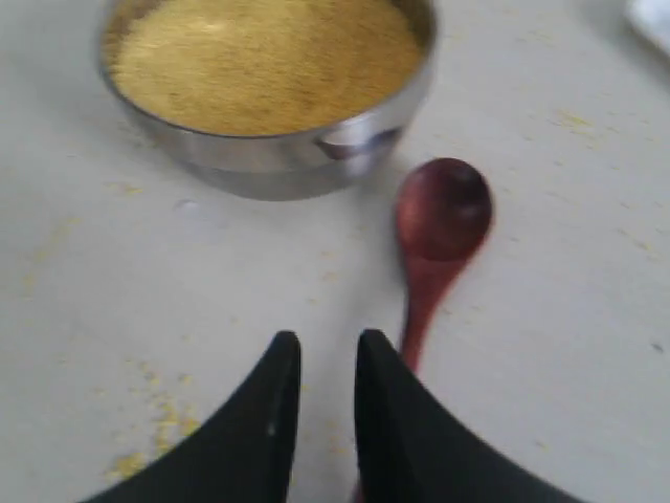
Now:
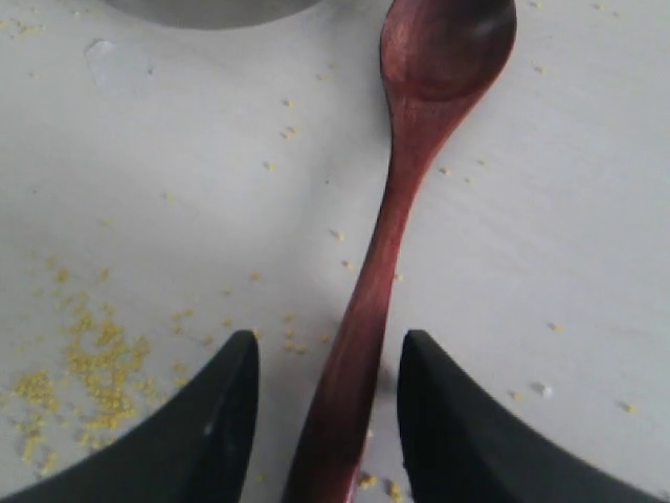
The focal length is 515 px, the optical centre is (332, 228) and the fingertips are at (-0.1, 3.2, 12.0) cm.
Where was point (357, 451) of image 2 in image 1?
out of view
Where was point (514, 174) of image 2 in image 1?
[502, 319]
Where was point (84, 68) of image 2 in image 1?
[173, 220]
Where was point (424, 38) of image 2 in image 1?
[428, 214]
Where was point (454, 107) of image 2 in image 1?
[453, 265]
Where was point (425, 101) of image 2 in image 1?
[430, 259]
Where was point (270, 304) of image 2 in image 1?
[315, 411]
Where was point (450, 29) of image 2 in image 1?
[448, 209]
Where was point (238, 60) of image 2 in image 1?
[290, 220]
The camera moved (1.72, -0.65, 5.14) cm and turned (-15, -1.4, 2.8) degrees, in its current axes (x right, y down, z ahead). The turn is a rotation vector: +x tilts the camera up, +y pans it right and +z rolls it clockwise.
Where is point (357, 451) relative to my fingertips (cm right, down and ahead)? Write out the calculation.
Same point in image 1: out of view, so can't triangulate
Estimated depth ≈ 11.9 cm
Right of the camera = (x - centre x) × depth / focal length = (357 - 332) × 11.9 / 515 = 0.6 cm
Down from the camera = (y - centre y) × depth / focal length = (451 - 228) × 11.9 / 515 = 5.2 cm
Offset = (right, down, depth) - fingertips = (0.6, 5.2, 11.9) - (-0.1, 3.2, 12.0) = (0.7, 2.0, -0.1) cm
Would closing now pinch that exact spot? maybe
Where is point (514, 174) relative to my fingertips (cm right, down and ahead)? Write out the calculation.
Same point in image 1: (502, 319)
Lens distortion: small
With the camera's turn undone = (502, 319) rotated by (15, 1.4, -2.8) degrees = (515, 175)
Disparity in x = 515 - 514 = 1 px, too small to triangulate
Estimated depth ≈ 15.4 cm
Right of the camera = (x - centre x) × depth / focal length = (514 - 332) × 15.4 / 515 = 5.4 cm
Down from the camera = (y - centre y) × depth / focal length = (174 - 228) × 15.4 / 515 = -1.6 cm
Offset = (right, down, depth) - fingertips = (5.4, -1.6, 15.4) - (-0.1, 3.2, 12.0) = (5.5, -4.8, 3.4) cm
Would closing now pinch that exact spot? no
